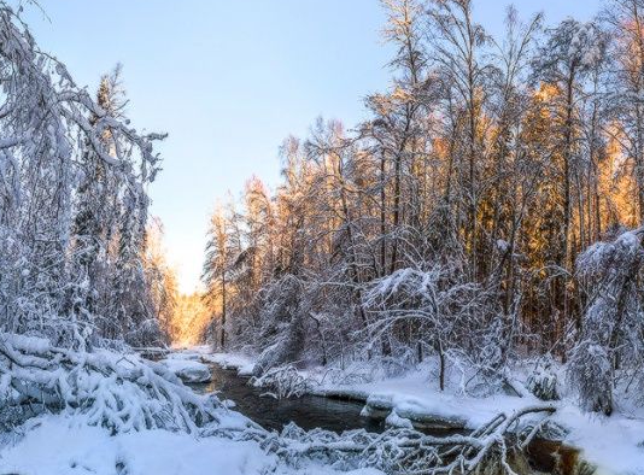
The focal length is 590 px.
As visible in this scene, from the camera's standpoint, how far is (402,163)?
19723 mm

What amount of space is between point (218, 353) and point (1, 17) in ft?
110

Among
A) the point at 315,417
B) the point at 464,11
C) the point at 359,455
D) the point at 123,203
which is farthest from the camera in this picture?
the point at 464,11

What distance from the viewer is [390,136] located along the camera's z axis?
63.6 ft

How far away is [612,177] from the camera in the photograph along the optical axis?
19.8 m

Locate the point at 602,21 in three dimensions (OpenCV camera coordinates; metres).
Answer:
(7.56, -5.79, 15.30)

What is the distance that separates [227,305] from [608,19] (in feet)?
94.0

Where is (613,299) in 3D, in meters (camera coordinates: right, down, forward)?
(4.31, 0.90, 7.99)

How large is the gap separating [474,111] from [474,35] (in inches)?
79.6

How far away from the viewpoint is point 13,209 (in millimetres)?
5071

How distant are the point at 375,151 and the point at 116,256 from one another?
47.9 feet

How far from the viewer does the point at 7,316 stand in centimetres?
503

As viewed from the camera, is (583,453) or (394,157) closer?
(583,453)

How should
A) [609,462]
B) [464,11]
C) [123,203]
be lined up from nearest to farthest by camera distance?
1. [123,203]
2. [609,462]
3. [464,11]

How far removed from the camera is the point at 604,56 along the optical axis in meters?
15.1

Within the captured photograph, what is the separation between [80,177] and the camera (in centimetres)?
472

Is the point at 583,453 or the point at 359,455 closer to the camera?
the point at 359,455

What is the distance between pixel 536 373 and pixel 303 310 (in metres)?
11.7

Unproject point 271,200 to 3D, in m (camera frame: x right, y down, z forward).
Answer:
(-2.40, -1.87, 33.77)

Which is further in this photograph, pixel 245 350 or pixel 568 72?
pixel 245 350

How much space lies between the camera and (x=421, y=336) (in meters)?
16.3

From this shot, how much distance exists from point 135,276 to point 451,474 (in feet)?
12.8

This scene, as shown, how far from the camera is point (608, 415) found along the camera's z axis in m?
9.22
